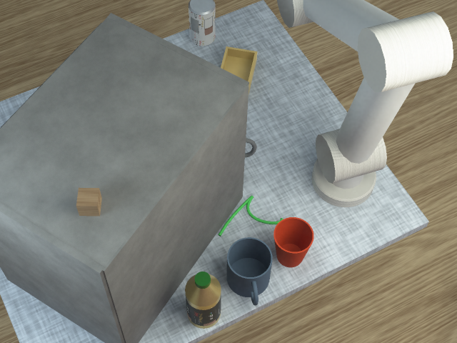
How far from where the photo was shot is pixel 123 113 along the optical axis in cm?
134.7

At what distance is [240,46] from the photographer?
1962 millimetres

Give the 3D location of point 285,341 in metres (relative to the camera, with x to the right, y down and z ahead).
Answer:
(0.186, 0.555, 2.505)

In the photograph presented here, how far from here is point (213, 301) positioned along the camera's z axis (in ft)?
4.816

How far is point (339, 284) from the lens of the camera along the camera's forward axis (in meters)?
2.611

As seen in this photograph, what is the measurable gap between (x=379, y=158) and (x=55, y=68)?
6.004 feet

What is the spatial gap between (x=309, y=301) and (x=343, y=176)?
1.050 metres

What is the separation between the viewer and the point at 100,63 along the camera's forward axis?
1405 mm

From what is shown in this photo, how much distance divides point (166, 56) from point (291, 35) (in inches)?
72.89

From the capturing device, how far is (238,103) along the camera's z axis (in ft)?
4.524

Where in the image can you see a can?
[202,21]

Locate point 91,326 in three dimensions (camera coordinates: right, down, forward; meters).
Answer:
(-0.271, 0.306, 1.510)

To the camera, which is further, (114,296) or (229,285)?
(229,285)

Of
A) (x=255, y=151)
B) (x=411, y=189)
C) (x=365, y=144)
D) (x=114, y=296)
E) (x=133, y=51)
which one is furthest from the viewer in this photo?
(x=411, y=189)

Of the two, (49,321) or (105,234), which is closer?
(105,234)

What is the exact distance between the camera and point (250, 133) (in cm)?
182.2

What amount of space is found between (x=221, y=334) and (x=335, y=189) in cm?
98.4

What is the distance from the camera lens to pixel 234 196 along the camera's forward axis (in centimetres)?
166.5

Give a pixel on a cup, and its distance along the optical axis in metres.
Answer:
(292, 240), 1.657 metres
